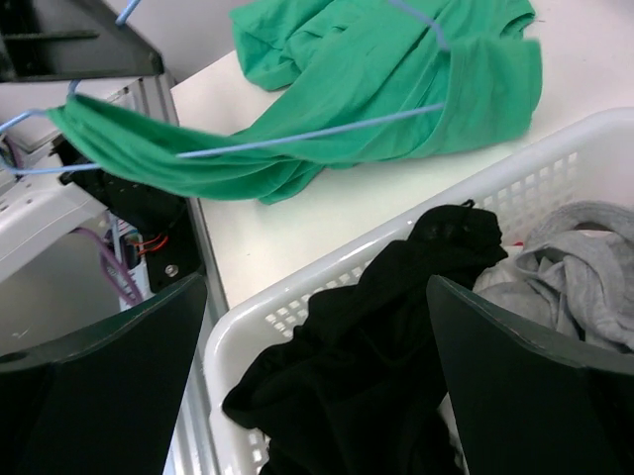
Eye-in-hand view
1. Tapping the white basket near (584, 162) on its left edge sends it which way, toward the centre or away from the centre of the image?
Away from the centre
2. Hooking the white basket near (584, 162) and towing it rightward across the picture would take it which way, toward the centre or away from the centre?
Away from the centre
